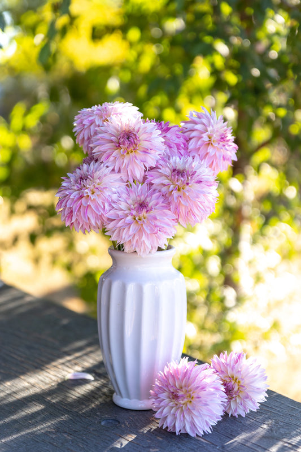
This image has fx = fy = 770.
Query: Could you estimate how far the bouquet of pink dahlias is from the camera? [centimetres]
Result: 97.3
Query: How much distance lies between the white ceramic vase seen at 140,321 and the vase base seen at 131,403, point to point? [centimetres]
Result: 12.0
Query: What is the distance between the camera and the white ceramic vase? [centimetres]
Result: 97.2
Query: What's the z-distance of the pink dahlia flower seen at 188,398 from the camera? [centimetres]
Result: 92.9
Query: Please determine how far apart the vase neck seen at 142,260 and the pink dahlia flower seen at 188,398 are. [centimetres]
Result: 18.0
